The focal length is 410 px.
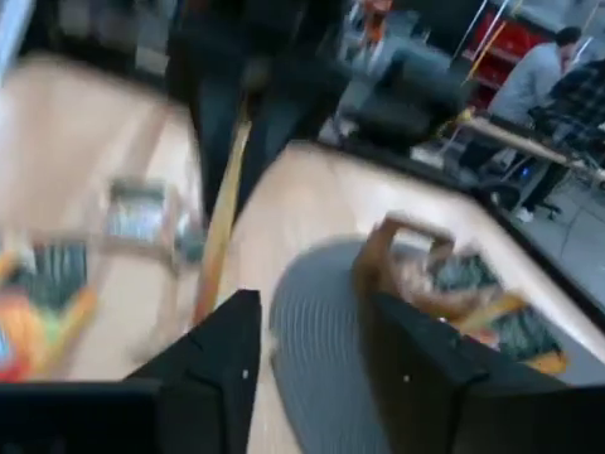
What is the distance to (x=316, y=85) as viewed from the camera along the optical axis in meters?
0.171

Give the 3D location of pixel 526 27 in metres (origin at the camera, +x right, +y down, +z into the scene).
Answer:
(1.928, -1.734, 3.686)

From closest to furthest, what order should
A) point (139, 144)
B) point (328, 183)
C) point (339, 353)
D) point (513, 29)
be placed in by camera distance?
point (339, 353) < point (139, 144) < point (328, 183) < point (513, 29)

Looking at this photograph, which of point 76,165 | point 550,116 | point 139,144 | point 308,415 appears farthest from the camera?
point 550,116

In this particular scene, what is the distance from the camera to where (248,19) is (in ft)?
0.560

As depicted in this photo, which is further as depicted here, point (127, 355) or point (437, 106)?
point (127, 355)

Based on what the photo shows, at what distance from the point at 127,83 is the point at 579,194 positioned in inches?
212.49

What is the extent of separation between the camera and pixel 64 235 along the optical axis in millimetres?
280

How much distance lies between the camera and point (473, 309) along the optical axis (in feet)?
1.038

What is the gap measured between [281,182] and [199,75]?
1.114 feet

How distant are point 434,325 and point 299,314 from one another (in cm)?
24.0

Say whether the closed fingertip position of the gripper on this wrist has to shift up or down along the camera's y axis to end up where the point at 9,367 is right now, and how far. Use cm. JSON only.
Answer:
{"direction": "down", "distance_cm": 5.1}

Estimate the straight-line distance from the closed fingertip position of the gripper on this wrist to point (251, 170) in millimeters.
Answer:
71

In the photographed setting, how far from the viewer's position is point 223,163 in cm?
15.9

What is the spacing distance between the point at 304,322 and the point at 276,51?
7.90 inches

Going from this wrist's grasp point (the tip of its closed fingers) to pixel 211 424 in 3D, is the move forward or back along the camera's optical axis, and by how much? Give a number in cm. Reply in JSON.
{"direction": "back", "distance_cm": 5.6}

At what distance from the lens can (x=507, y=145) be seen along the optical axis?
2.380 meters

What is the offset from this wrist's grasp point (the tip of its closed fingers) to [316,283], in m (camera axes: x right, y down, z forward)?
(0.010, 0.030, 0.249)

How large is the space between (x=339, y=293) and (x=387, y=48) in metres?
2.048

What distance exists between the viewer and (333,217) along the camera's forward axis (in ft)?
1.562

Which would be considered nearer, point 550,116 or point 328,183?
point 328,183

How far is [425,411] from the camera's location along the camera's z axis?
0.236ft

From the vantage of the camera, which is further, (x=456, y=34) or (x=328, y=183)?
(x=456, y=34)

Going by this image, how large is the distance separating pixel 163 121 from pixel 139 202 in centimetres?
20.8

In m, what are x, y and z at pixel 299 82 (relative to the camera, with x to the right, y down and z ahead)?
(-0.002, -0.060, 0.169)

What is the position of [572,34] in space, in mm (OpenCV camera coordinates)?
(2212, -1582, 3528)

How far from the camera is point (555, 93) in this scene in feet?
10.537
